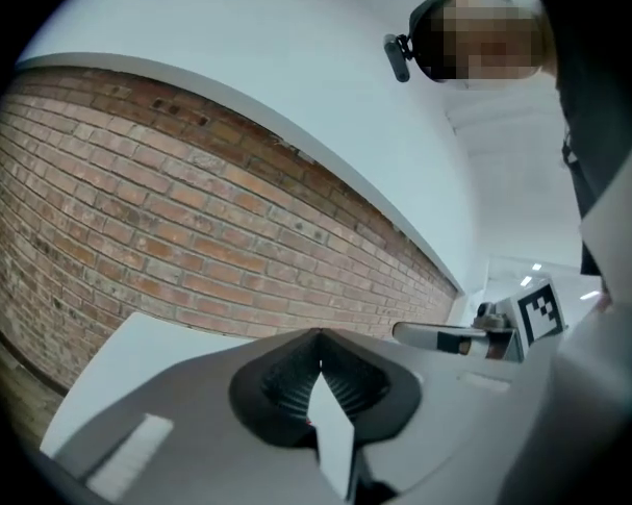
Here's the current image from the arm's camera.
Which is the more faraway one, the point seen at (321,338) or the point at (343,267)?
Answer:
point at (343,267)
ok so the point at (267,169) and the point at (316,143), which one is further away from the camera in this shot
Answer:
point at (267,169)
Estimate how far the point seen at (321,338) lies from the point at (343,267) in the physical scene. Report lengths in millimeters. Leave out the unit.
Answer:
579
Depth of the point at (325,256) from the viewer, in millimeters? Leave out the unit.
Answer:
617
